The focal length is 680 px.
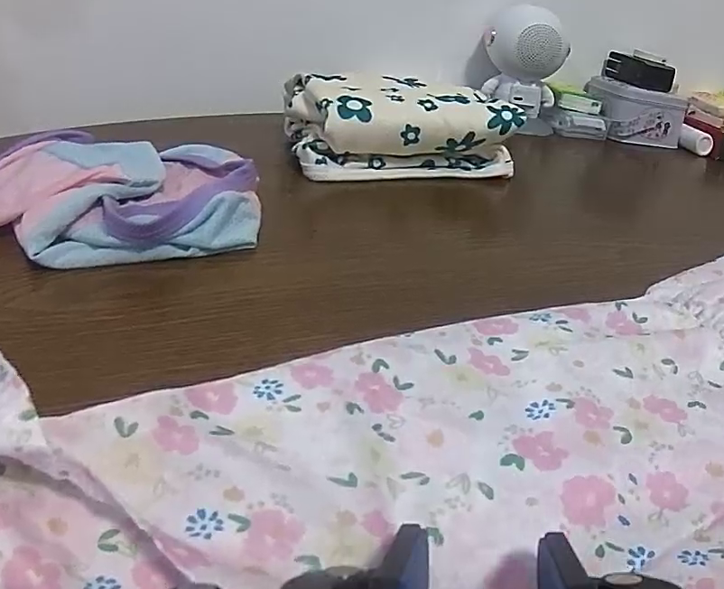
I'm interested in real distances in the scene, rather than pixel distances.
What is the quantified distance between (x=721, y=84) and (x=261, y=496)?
86.5cm

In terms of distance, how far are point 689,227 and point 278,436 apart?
0.375m

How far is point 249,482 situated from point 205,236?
0.569ft

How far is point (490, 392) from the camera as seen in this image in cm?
22.6

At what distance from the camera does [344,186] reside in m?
0.439

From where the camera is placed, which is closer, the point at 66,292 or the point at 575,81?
the point at 66,292

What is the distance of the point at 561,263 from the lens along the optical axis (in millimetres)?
359

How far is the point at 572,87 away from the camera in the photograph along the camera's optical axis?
729mm

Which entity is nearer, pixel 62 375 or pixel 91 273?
pixel 62 375

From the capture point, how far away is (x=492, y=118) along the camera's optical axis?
1.542ft

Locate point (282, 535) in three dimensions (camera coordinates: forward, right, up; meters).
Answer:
(0.164, -0.022, -0.061)

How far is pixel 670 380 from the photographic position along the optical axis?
23.5cm

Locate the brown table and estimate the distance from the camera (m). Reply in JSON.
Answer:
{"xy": [485, 243], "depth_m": 0.373}

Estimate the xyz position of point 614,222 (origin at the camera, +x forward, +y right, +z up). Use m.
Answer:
(0.432, 0.168, 0.052)

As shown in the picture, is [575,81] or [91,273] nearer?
[91,273]

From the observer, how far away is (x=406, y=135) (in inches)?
17.89

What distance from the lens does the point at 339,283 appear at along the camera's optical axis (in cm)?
31.4

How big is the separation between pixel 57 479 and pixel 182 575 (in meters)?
0.056
